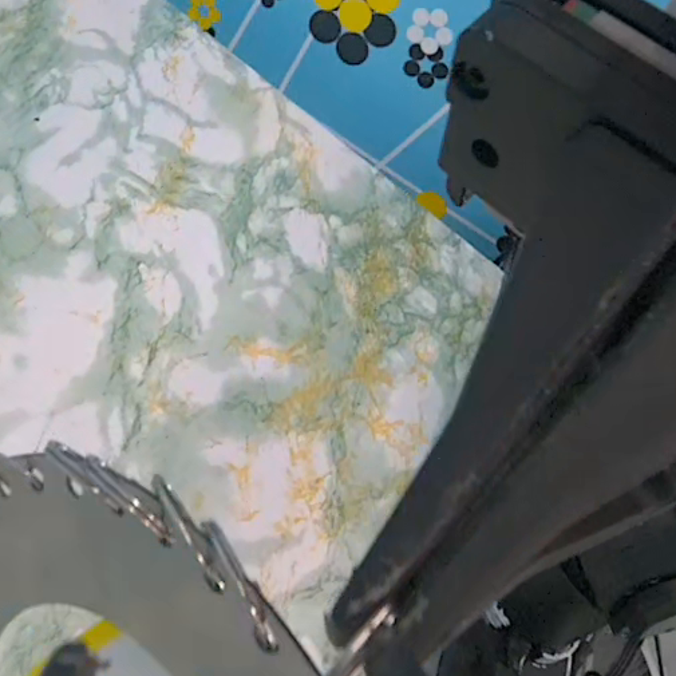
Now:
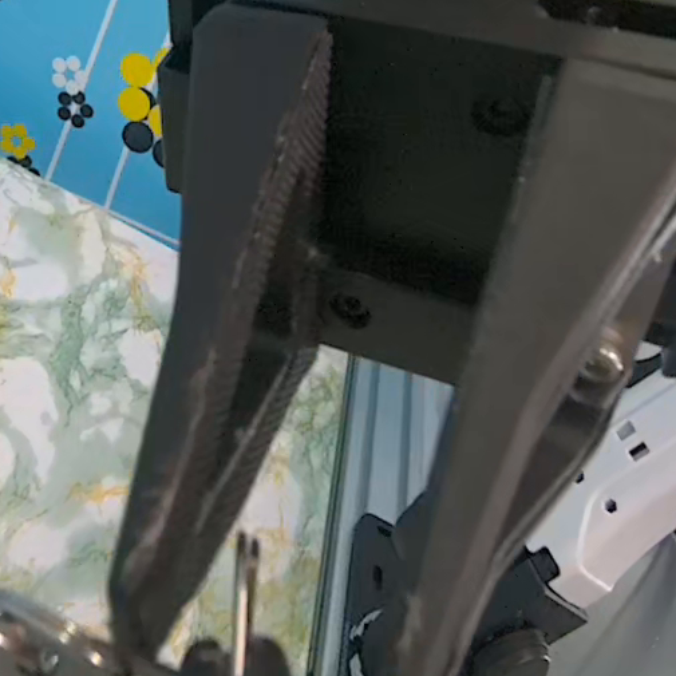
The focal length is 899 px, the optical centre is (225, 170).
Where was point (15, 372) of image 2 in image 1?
[188, 222]
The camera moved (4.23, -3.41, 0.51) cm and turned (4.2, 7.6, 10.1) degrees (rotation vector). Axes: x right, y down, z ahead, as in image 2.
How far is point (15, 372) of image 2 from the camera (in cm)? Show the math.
Match in image 1: (188, 222)
Lens distortion: small, but non-square pixels can throw off triangulation
Estimated depth ≈ 56.7 cm
